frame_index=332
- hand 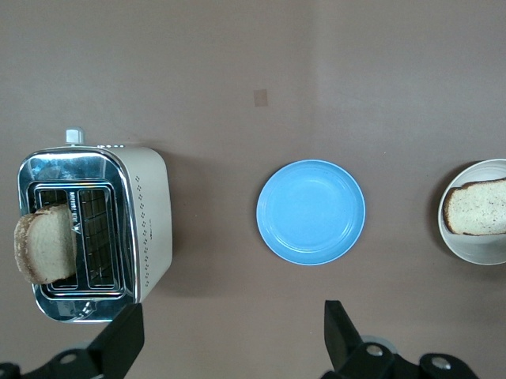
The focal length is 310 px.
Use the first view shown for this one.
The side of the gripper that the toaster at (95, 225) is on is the left.
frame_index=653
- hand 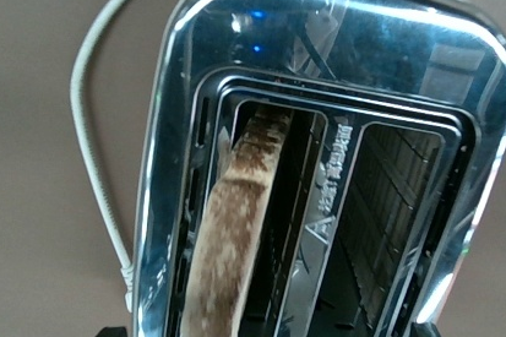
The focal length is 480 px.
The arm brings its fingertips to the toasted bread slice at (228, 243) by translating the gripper 16mm left, 32mm up and 4mm forward.
